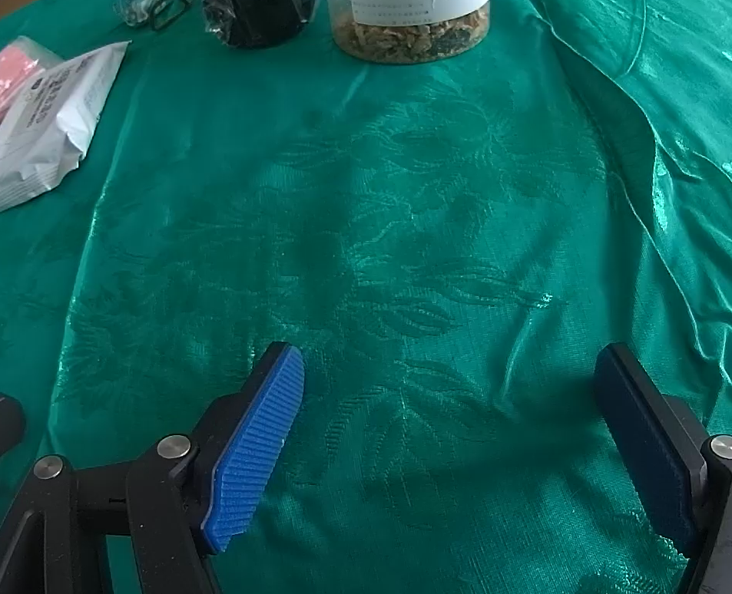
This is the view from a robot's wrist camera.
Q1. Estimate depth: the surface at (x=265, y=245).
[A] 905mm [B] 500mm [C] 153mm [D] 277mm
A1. C

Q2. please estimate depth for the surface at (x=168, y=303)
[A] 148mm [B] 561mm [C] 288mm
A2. A

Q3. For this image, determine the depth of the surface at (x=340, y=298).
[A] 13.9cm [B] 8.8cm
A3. A

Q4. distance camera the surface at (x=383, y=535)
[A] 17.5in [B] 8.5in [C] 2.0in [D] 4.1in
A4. D

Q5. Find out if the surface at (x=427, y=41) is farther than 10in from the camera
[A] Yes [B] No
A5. B

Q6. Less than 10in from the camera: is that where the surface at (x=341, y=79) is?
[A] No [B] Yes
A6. B

